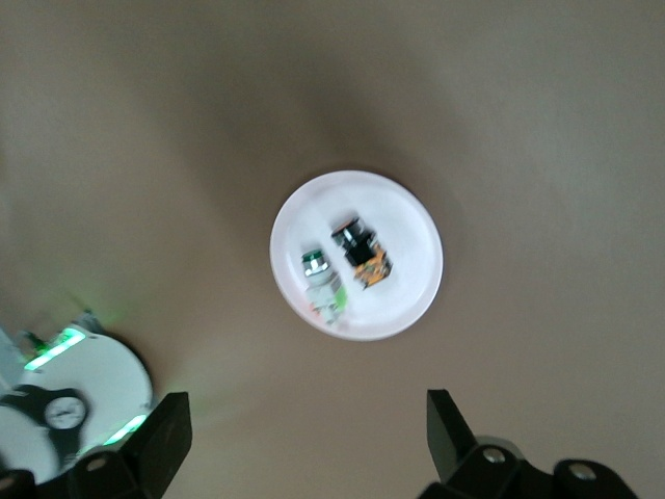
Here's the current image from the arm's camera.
What's the distance to pixel (234, 295) from the camera position, in mm? Leave out the unit.
Answer:
497
i need the depth for pixel (469, 203)
Report lengths in mm. Leave out the unit.
Answer:
384
What is the depth value of pixel (428, 330), in mm? Leave out the unit.
Answer:
436
Is it pixel (112, 472) or pixel (300, 42) that's closer to the camera?
Answer:
pixel (112, 472)
Tell me the distance between the camera and pixel (104, 408). Report lengths in mm. Leave out the unit.
Answer:
525
Tell me the distance between the camera and pixel (145, 155). Report lengths in mm. Leave out the unit.
Answer:
473
